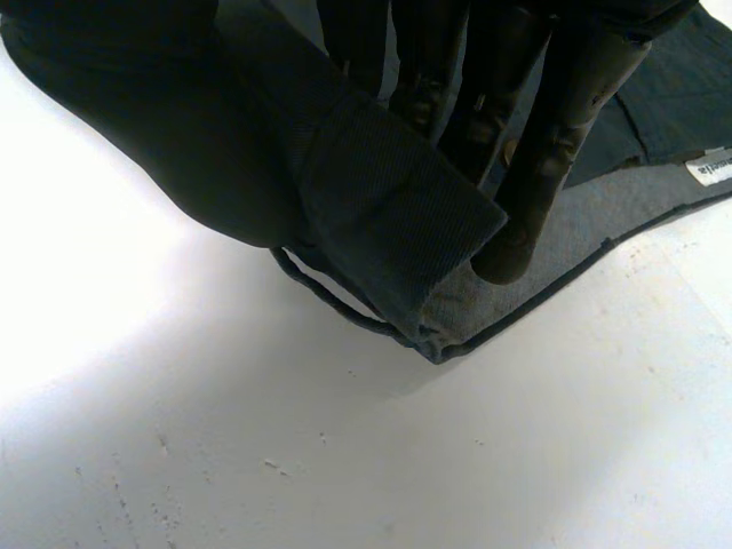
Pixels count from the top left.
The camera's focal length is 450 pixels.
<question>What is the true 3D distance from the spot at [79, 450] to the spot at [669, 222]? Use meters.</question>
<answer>roughly 0.264 m</answer>
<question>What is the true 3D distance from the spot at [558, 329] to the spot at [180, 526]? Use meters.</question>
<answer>roughly 0.143 m</answer>
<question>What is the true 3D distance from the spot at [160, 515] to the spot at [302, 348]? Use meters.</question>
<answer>roughly 0.058 m</answer>
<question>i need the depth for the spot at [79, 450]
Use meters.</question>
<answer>roughly 0.119 m</answer>
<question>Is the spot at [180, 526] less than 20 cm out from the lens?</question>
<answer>yes</answer>
